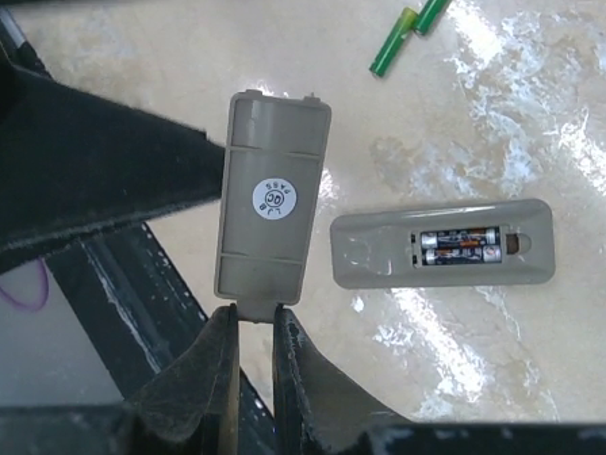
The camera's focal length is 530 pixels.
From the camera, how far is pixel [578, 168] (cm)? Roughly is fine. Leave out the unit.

32

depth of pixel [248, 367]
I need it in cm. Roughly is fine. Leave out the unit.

40

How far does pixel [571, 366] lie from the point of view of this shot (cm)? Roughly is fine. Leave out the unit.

32

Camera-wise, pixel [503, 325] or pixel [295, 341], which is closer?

pixel [295, 341]

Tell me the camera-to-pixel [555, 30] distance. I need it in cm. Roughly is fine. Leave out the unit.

32

